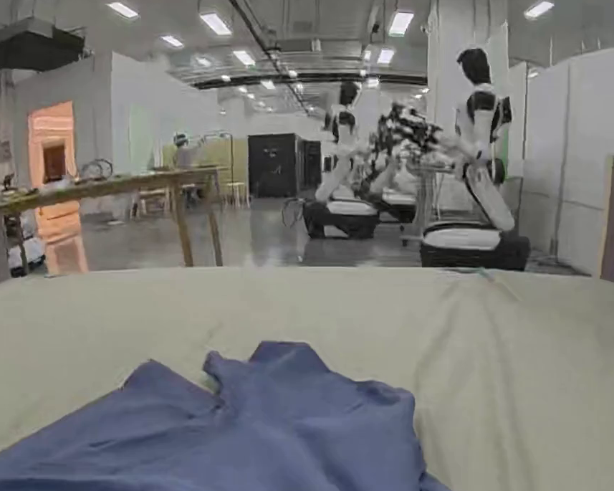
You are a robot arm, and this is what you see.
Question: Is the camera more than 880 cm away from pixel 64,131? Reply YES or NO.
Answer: NO.

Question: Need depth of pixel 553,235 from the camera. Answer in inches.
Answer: About 126.3 in.

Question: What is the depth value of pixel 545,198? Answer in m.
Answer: Maybe 3.362 m.

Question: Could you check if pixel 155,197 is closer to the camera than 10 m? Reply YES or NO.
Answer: YES.

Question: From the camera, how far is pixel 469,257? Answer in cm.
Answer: It's roughly 243.3 cm from the lens.

